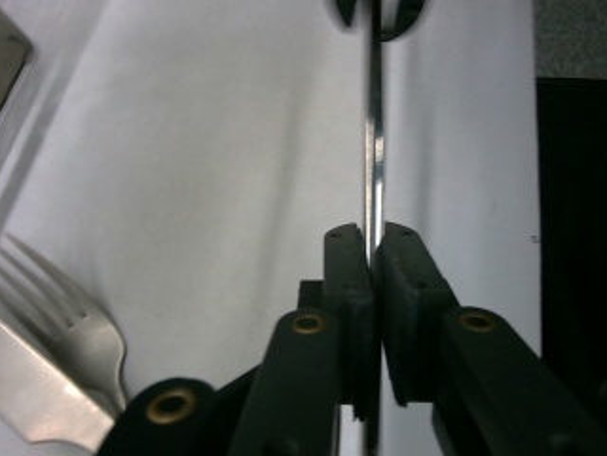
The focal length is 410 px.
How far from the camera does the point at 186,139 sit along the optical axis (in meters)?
0.188

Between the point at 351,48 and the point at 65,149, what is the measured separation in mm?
140

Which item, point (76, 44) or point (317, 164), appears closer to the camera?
point (317, 164)

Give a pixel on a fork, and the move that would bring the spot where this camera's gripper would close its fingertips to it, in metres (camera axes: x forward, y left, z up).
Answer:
(65, 314), offset (0.053, 0.110, -0.026)

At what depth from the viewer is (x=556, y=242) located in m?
0.217

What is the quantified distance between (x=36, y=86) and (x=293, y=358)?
0.211 m

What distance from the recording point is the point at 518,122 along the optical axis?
0.570 ft

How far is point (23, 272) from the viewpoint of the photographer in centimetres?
17.5

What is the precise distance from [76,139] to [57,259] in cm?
5.6

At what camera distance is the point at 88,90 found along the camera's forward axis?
0.667 ft

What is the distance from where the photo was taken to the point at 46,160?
0.192 m

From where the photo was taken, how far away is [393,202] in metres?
0.168

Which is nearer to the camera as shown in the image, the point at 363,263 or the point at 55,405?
the point at 363,263

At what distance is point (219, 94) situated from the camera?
19.5 centimetres

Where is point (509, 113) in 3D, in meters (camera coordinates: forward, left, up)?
(0.176, -0.091, 0.051)

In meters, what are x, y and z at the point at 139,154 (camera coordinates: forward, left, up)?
(0.188, 0.072, 0.032)

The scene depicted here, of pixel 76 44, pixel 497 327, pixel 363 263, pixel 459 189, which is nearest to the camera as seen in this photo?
pixel 497 327

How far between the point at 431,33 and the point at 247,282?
0.479 feet

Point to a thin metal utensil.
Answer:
[372, 162]
